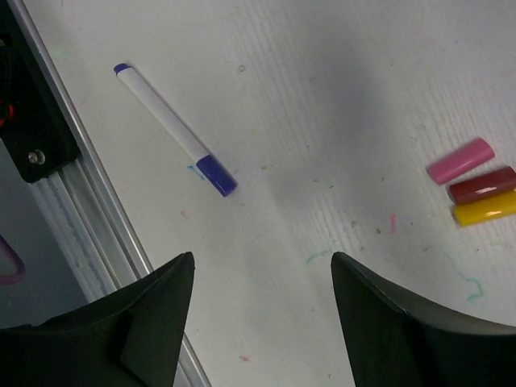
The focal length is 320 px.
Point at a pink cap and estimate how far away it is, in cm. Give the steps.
Position in the image: (477, 151)
Endpoints: (454, 151), (466, 171)
Size in pixels = √((466 - 454)² + (171 - 151)²) = 23 px
Physical size ≈ 1.2 cm
Distance = focal length × physical size / size in pixels = 320 × 1.2 / 23 = 16.7 cm
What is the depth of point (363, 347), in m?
0.10
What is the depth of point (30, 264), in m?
0.33
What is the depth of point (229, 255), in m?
0.24
